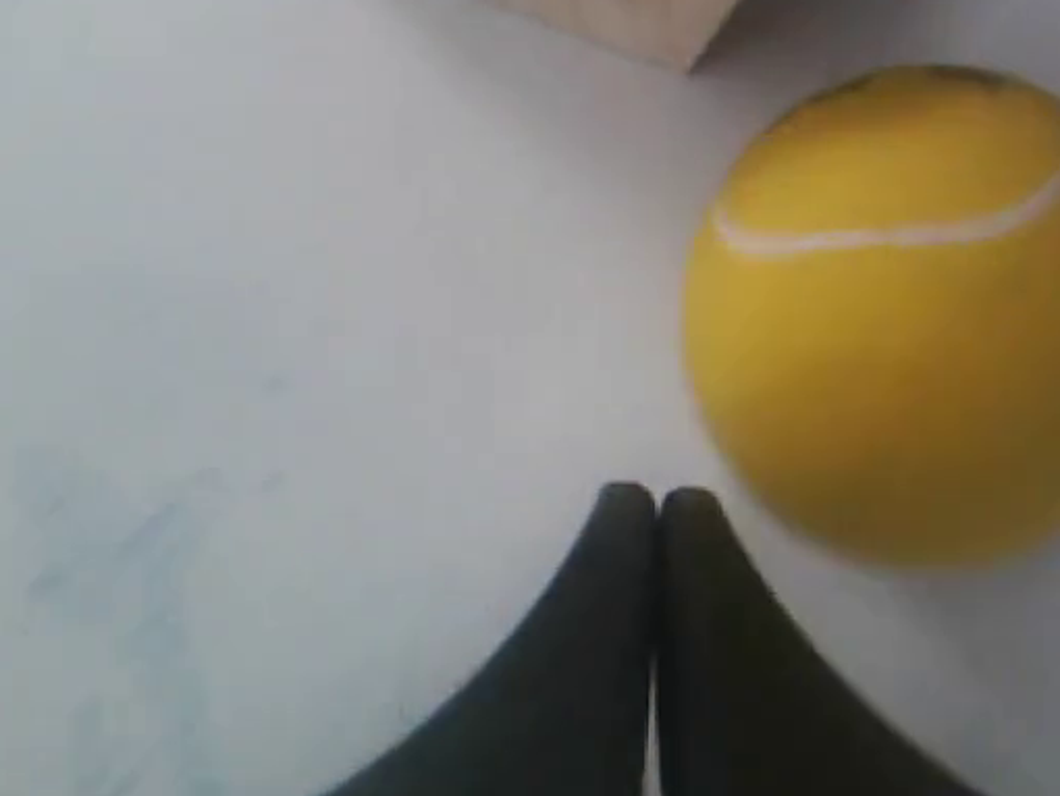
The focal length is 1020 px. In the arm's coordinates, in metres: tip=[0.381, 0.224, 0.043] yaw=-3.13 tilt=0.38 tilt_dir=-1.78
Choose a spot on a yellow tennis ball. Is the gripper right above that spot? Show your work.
Yellow tennis ball: at (932, 316)
Spot straight below the gripper: (633, 513)
Offset right in the picture: about 0.028 m
Offset up in the picture: about 0.030 m
Picture right, in the arm's axes = (cos(yaw), sin(yaw)) = (cos(-3.13), sin(-3.13)) = (-1.000, -0.012)
Picture up, in the arm's axes = (-sin(yaw), cos(yaw)) = (0.012, -1.000)
Move = offset right * picture right + offset up * picture up = 0.028 * (-1.000, -0.012) + 0.030 * (0.012, -1.000) = (-0.028, -0.030) m
Goal = tip + move = (0.381, 0.224) + (-0.028, -0.030) = (0.353, 0.194) m
Length of the move = sqrt((-0.028)^2 + (-0.030)^2) = 0.041 m
Lined up (within 0.02 m)? 0.041 >= 0.02, so no
